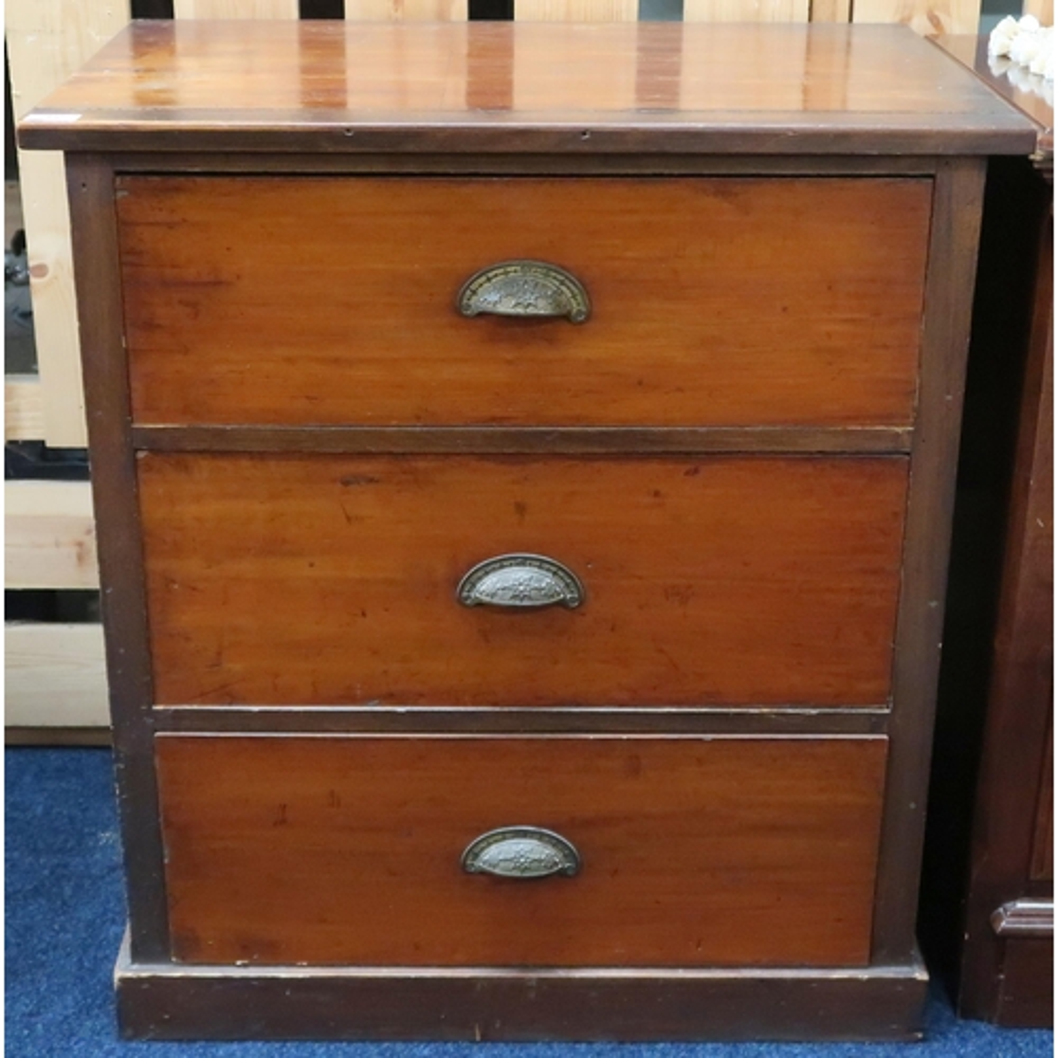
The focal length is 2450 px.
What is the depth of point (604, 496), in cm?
188.6
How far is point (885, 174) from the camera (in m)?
1.793
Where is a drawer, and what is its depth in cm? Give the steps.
Location: (424, 360)
Endpoints: (125, 297), (919, 303)
Size in pixels = sqrt((919 - 125)^2 + (303 - 297)^2) = 794 px
Actual size ≈ 59.2 cm
Distance = focal length * actual size / size in pixels = 2450 * 59.2 / 794 = 182.7 cm
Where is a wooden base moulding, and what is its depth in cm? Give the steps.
Location: (517, 1004)
Endpoints: (123, 1004), (923, 1004)
Size in pixels = 923 - 123 = 800 px
Actual size ≈ 67.3 cm
Distance = focal length * actual size / size in pixels = 2450 * 67.3 / 800 = 206.1 cm
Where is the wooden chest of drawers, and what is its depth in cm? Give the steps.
Location: (521, 515)
Endpoints: (521, 1031), (530, 32)
Size in pixels = sqrt((530 - 521)^2 + (1031 - 32)^2) = 999 px
Actual size ≈ 77.6 cm
Distance = focal length * actual size / size in pixels = 2450 * 77.6 / 999 = 190.3 cm
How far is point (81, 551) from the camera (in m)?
2.433
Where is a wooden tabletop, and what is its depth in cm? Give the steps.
Location: (519, 89)
Endpoints: (28, 115), (1035, 132)
Size in pixels = sqrt((1035 - 28)^2 + (132 - 115)^2) = 1007 px
Actual size ≈ 76.5 cm
Distance = focal length * actual size / size in pixels = 2450 * 76.5 / 1007 = 186.1 cm
